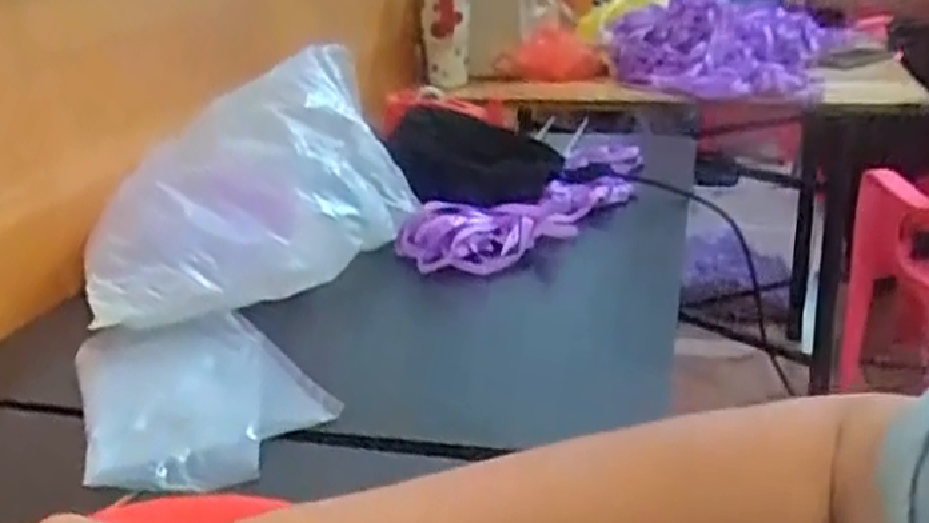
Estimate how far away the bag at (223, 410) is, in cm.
63.8
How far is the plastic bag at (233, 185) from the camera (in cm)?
80.6
